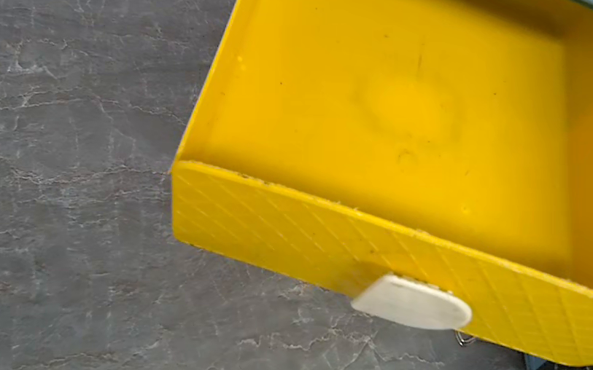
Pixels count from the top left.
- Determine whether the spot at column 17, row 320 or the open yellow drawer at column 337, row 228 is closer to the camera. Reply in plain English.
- Of the spot at column 17, row 320 and the open yellow drawer at column 337, row 228, the camera is closer to the open yellow drawer at column 337, row 228.
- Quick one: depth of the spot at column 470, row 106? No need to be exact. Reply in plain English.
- The spot at column 470, row 106 has a depth from the camera of 25 centimeters.
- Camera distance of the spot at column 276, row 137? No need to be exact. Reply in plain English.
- The scene depth at the spot at column 276, row 137 is 22 centimeters.
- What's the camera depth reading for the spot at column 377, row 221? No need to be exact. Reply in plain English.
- The spot at column 377, row 221 lies at roughly 14 centimeters from the camera.
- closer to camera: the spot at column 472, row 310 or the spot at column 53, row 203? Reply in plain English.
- Of the spot at column 472, row 310 and the spot at column 53, row 203, nearest the camera position is the spot at column 472, row 310.
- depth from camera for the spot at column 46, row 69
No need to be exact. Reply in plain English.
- The spot at column 46, row 69 has a depth from the camera of 37 centimeters.
